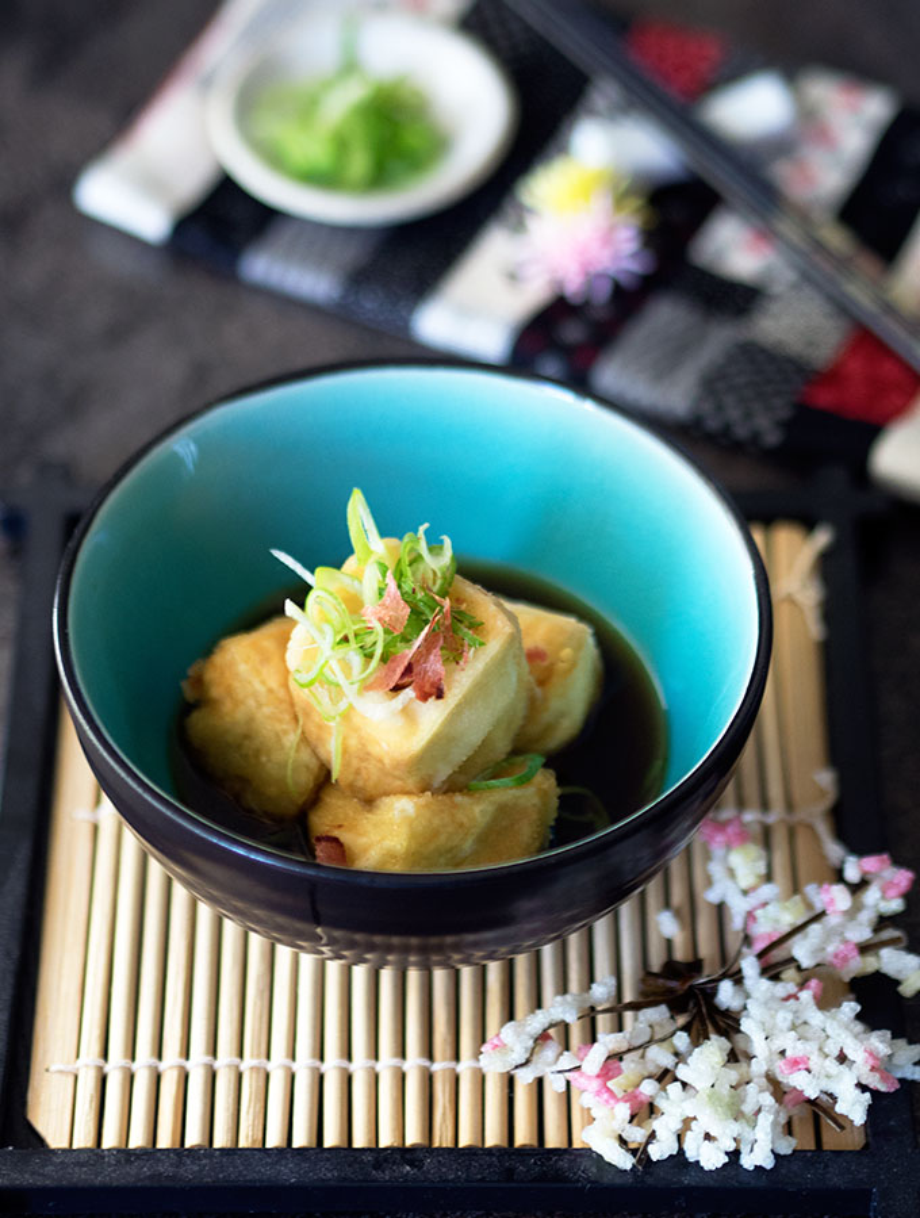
width across the ceramic bowl at (493, 513) (centimeters) = 12.7
the ceramic bowl at (493, 513) depth (from camera) (centimeters) = 41.7
farther of the white ceramic dish and the golden fried tofu at (434, 826) = white ceramic dish
which bigger the white ceramic dish or the golden fried tofu at (434, 826) = white ceramic dish
the ceramic bowl at (493, 513) distance from the white ceramic dish at (382, 54) (centimeters) = 18.8
